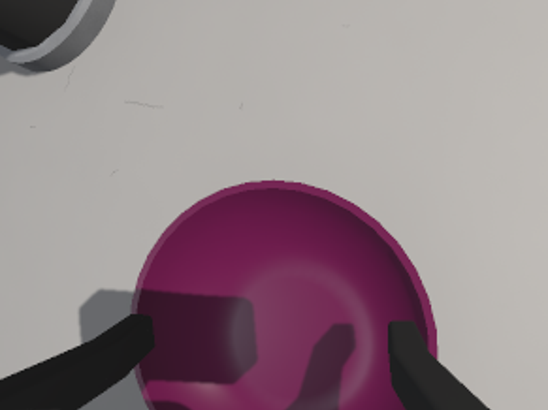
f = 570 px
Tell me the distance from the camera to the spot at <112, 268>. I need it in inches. about 10.5 inches
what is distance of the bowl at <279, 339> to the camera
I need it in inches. about 9.0 inches
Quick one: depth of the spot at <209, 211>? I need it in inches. about 8.8 inches
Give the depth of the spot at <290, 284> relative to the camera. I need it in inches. about 9.0 inches
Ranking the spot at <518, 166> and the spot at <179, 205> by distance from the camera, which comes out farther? the spot at <179, 205>
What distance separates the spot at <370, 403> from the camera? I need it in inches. about 8.2 inches
